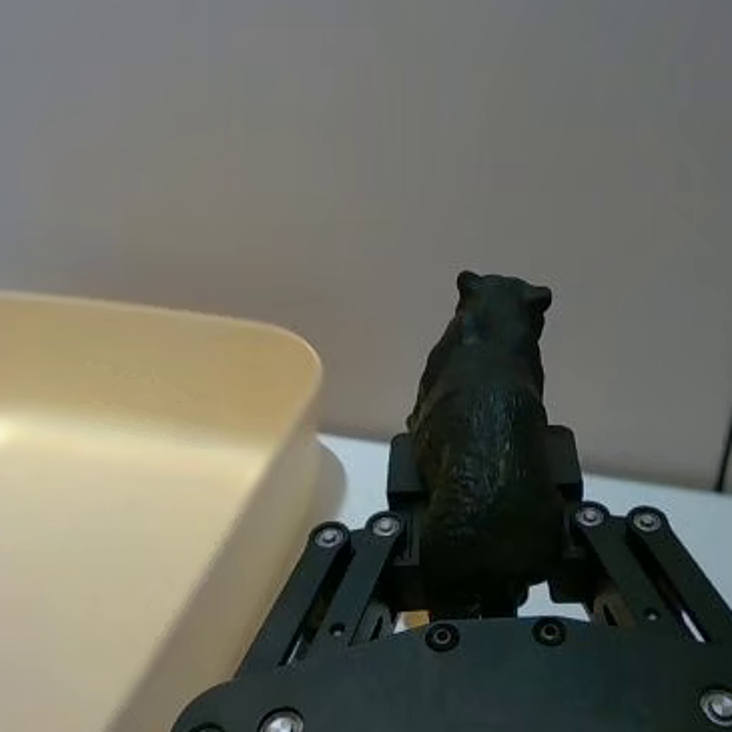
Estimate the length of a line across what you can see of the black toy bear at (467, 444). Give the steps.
True size ≈ 2.6 cm
Opposite edges: (414, 448), (547, 439)
Size in the image = sqrt((547 - 414)^2 + (448 - 439)^2) = 133 px
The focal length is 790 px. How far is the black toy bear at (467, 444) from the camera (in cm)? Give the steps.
Depth = focal length * true size / size in the image = 790 * 2.6 / 133 = 15.4 cm
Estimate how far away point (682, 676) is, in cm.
10.6
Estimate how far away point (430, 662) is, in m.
0.110
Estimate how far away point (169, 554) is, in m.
0.371
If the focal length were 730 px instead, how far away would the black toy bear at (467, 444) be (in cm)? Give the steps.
Depth = focal length * true size / size in the image = 730 * 2.6 / 133 = 14.3 cm
